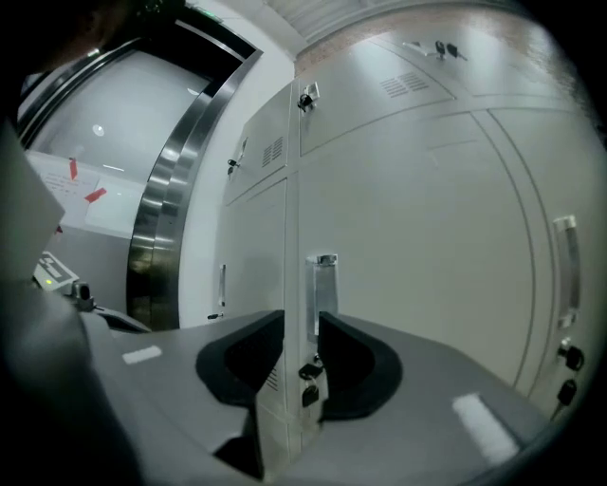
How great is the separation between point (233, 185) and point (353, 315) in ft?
1.466

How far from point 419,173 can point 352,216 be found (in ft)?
0.289

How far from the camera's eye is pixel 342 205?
6.63 inches

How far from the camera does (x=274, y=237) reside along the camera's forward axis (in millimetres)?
236

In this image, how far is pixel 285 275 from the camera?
20.6 centimetres

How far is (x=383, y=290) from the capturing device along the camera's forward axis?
125 millimetres

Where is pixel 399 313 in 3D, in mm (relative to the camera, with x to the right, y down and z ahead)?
(90, 68, 112)

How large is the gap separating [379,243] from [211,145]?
61.3cm

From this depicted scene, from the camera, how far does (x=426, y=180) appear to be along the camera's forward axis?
112mm

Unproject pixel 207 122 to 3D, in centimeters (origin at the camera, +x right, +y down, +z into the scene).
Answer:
(-36.8, -44.9, 38.7)

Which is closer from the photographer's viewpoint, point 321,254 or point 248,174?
point 321,254

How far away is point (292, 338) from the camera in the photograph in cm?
18.0

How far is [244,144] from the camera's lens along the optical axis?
1.403 ft

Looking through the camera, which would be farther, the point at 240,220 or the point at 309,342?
the point at 240,220

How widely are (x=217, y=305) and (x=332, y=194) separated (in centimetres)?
39.9

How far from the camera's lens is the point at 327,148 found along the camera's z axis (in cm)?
19.8

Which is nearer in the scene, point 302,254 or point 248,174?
point 302,254

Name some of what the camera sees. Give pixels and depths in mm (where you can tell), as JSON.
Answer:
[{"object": "hanging key", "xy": [309, 373]}, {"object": "handle", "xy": [324, 295], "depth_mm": 163}]
